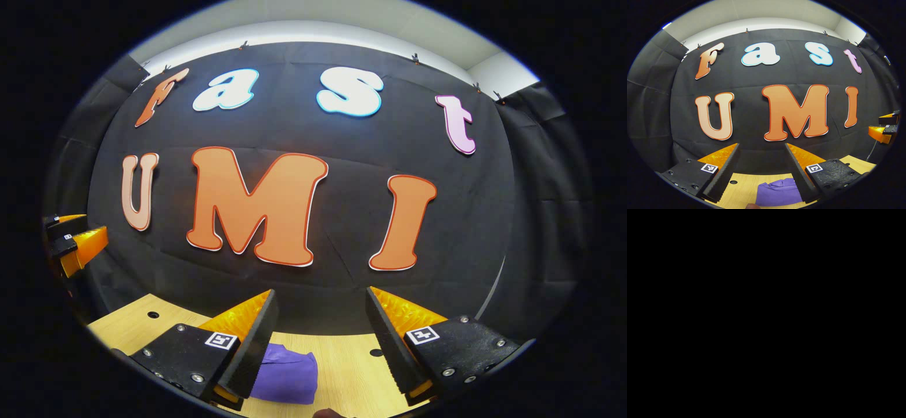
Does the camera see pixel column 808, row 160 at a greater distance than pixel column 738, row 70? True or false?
false
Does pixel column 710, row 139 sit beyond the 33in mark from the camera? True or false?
false
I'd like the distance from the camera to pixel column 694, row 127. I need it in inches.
19.8in
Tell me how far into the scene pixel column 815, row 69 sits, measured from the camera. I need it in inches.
18.5in
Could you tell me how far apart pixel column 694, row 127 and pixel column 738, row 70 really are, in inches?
21.5in
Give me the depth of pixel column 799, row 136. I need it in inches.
17.6in
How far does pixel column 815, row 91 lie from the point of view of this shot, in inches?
17.6in
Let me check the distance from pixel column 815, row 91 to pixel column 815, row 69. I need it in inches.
6.5in
